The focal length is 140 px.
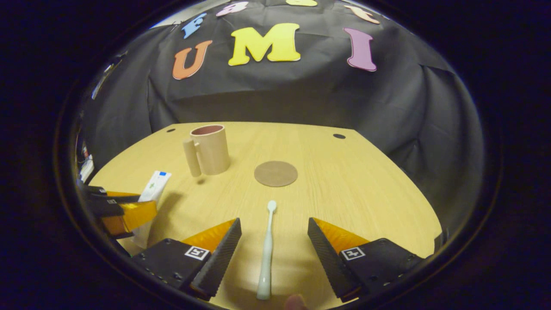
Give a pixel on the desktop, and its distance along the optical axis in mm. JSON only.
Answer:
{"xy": [366, 193], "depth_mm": 223}

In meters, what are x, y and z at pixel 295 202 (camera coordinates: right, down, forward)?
(0.029, 0.081, 0.213)

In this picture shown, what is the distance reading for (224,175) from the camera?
0.275m

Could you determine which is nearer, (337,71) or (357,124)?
(337,71)

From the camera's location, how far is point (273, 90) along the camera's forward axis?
60.2 cm

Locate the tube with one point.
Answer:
[151, 191]

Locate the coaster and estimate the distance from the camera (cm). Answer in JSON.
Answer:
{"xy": [276, 173], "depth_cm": 28.5}

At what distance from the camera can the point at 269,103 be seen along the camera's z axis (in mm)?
642

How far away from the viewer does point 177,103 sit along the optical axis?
0.644 m

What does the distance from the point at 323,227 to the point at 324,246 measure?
0.111 feet

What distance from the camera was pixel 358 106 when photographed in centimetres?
56.1

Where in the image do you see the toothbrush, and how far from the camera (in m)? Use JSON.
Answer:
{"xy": [267, 254], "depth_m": 0.123}

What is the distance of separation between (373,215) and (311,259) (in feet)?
0.444

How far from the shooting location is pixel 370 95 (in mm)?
506

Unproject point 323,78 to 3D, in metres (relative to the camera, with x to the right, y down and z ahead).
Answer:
(0.222, -0.434, 0.527)

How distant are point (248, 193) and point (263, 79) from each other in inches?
24.43

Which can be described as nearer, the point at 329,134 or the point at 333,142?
the point at 333,142

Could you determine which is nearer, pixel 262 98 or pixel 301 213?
pixel 301 213

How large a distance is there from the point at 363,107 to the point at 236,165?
2.174 ft

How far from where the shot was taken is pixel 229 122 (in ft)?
2.283

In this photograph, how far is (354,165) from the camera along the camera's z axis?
32.3 cm
